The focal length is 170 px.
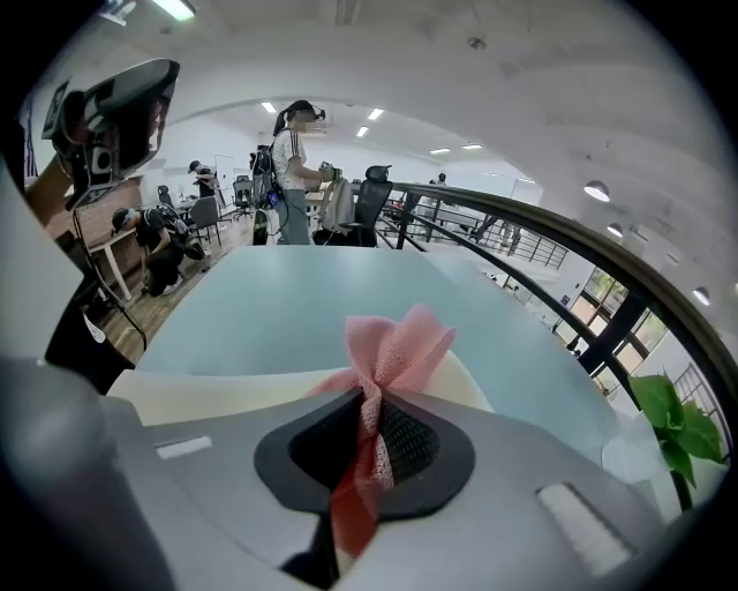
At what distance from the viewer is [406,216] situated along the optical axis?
1351mm

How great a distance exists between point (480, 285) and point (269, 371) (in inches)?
20.95

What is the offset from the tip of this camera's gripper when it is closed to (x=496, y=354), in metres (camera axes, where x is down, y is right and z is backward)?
(0.038, 0.218, -0.135)

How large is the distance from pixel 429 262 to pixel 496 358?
0.37 m

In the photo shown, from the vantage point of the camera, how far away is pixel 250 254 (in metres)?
0.42

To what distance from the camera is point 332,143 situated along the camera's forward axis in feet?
16.63

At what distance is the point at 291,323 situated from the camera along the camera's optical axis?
244mm

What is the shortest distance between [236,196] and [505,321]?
17.881 feet

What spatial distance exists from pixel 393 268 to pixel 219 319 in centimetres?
39.5

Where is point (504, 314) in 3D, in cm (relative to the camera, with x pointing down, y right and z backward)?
(3.5, 31.8, -34.4)

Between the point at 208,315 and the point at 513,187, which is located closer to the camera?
the point at 208,315

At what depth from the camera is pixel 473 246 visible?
2.291 ft

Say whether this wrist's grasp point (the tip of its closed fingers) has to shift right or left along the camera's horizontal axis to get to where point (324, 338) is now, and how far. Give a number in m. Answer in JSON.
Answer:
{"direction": "left", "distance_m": 0.052}

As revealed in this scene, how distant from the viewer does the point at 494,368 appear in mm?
217

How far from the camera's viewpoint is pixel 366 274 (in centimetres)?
40.4

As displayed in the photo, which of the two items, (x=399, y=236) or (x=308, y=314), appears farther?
(x=399, y=236)

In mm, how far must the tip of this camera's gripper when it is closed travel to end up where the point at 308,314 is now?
183

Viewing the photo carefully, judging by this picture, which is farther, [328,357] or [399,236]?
[399,236]

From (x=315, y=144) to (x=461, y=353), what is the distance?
25.381 feet

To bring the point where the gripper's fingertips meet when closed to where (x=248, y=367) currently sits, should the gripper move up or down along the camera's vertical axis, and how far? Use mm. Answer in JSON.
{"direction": "down", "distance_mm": 26}

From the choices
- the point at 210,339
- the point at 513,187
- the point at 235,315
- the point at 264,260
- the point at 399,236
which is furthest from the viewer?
the point at 513,187

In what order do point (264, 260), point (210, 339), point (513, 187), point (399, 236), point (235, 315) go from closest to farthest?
point (210, 339)
point (235, 315)
point (264, 260)
point (399, 236)
point (513, 187)

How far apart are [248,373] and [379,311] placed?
0.21 meters

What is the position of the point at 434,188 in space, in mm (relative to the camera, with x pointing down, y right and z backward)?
(-659, 395, -899)

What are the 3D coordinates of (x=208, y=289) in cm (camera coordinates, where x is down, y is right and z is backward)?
(-2.0, -31.8, -27.5)

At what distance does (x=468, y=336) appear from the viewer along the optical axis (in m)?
0.27

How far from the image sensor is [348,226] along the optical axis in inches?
53.05
